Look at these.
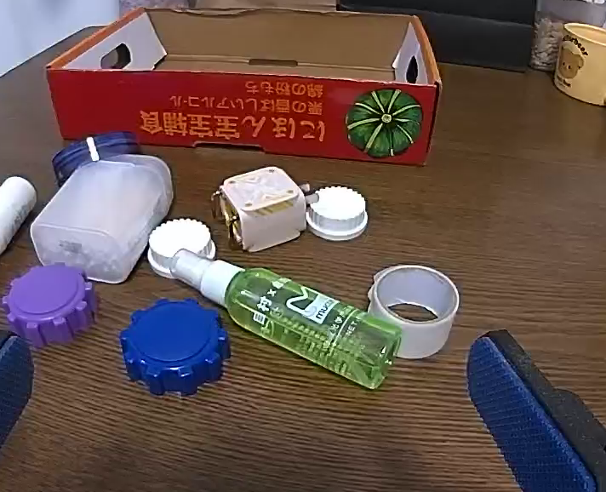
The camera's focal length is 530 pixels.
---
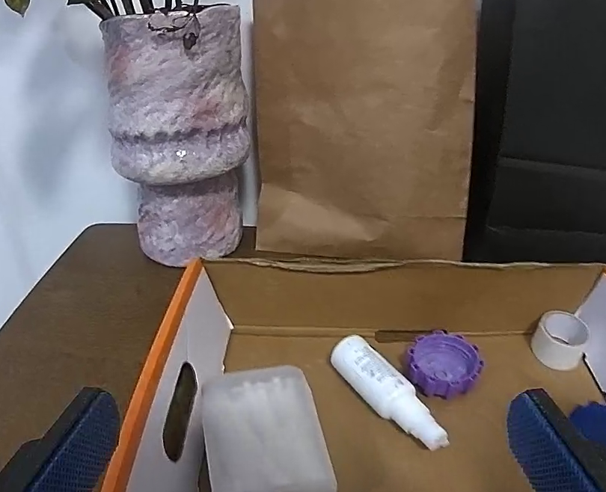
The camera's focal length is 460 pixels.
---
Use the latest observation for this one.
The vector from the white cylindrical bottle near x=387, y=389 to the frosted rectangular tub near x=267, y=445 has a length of 8.7 cm.
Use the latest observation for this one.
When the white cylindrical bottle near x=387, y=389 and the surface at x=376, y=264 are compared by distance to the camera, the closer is the white cylindrical bottle near x=387, y=389.
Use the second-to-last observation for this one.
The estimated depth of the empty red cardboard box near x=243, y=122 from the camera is 40.1 cm.
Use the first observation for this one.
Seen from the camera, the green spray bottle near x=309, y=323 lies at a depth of 24.1 cm.
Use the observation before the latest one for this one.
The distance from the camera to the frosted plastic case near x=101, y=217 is 28.5 cm.
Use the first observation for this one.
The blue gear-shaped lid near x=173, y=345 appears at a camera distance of 24.0 cm.
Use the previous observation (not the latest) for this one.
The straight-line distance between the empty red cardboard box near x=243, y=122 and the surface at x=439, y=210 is 16.6 cm.
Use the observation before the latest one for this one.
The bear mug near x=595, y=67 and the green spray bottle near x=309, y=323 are 49.7 cm apart.
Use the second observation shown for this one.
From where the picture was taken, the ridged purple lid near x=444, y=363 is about 29.6 cm away.
